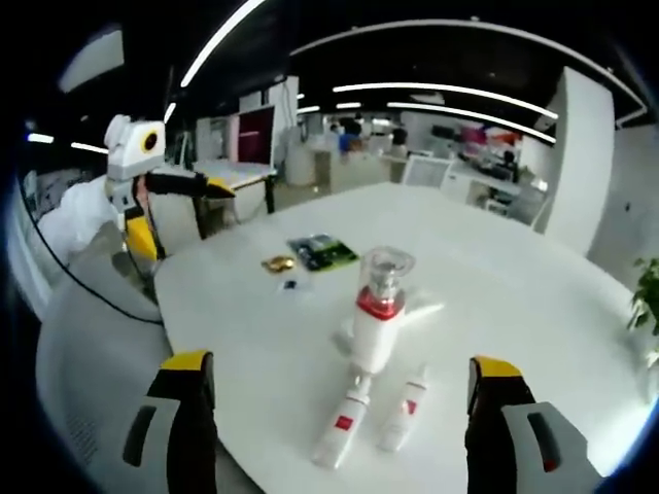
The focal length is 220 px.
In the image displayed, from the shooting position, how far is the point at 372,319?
0.606 ft

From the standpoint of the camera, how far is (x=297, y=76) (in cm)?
340.1

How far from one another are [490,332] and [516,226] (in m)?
0.749

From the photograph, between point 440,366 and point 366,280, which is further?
point 440,366

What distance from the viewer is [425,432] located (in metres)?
0.174

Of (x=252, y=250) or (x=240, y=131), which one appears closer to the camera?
(x=252, y=250)

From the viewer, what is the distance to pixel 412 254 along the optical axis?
0.502 meters

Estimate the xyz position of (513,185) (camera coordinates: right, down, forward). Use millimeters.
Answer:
(2322, -985, 2194)

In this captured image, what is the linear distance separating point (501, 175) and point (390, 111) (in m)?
2.587

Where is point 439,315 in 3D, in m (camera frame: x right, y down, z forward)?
(0.162, 0.098, 0.336)

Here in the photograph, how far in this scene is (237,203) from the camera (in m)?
1.781

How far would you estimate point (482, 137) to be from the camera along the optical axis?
3229 mm

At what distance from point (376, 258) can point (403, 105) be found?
15.799 ft

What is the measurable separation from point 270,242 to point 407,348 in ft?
1.348

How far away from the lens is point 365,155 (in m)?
2.640

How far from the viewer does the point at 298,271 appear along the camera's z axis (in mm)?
433

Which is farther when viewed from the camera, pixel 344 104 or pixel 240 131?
pixel 344 104

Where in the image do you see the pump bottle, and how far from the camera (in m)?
[376, 314], 0.181 m
